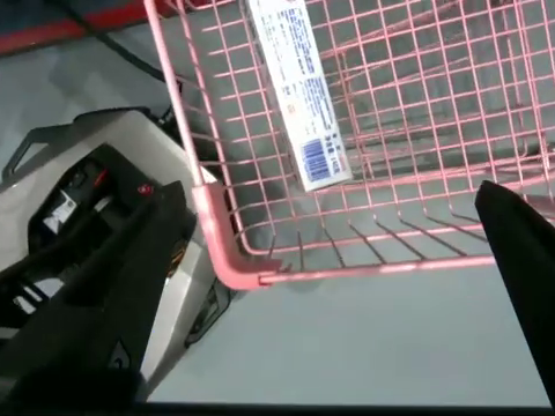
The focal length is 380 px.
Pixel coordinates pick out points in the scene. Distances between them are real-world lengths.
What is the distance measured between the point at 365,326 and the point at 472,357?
11.21 inches

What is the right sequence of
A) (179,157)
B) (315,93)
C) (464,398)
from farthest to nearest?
(464,398)
(179,157)
(315,93)

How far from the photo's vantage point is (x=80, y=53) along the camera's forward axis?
40.57 inches

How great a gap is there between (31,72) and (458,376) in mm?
1412

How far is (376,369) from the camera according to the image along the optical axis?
101.4cm

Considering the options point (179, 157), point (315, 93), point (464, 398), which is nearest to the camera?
point (315, 93)

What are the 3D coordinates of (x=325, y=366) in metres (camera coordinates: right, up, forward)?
(0.127, -0.438, 1.038)

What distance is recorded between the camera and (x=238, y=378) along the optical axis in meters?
1.096

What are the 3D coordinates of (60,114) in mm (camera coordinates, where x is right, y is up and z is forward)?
(-602, 257, 1078)

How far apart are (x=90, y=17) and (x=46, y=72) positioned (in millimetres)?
217

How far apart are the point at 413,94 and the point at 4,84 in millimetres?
1104

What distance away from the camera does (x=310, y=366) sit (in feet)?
3.432

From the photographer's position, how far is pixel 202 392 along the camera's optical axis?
3.707 feet

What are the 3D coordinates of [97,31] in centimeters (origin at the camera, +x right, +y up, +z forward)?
(-45.3, 44.3, 97.3)

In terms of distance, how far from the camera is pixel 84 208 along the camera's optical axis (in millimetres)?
906

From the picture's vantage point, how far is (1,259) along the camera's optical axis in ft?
3.034

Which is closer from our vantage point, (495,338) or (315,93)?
(315,93)

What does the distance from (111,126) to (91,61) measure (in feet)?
1.033

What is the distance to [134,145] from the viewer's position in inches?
33.01

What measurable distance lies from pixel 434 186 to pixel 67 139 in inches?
33.64

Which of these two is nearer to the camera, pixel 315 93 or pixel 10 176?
pixel 315 93

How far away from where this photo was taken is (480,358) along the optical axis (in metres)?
0.956

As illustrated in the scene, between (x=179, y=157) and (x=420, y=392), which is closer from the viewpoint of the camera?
(x=179, y=157)
